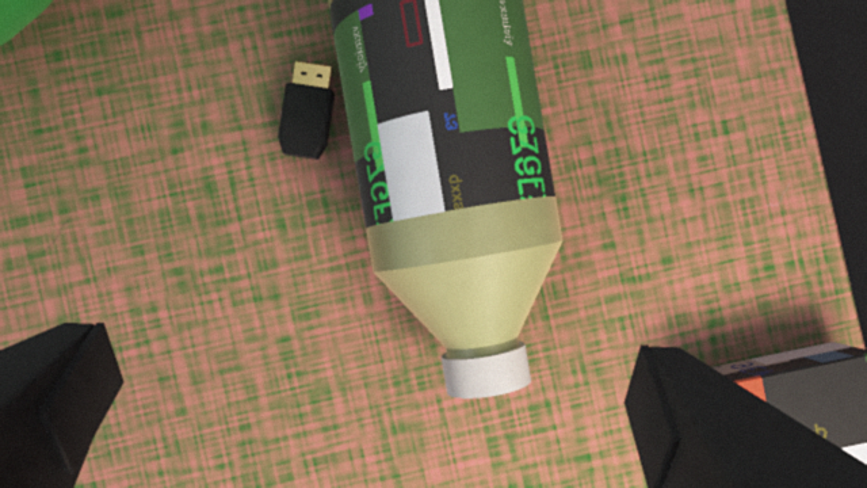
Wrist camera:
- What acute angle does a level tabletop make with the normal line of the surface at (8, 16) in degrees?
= 17
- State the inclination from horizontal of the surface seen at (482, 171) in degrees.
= 12
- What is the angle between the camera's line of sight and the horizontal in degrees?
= 88
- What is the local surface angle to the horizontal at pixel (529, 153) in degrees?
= 44
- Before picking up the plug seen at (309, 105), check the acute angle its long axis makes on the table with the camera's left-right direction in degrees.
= 82
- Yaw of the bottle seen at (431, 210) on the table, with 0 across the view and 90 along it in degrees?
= 81
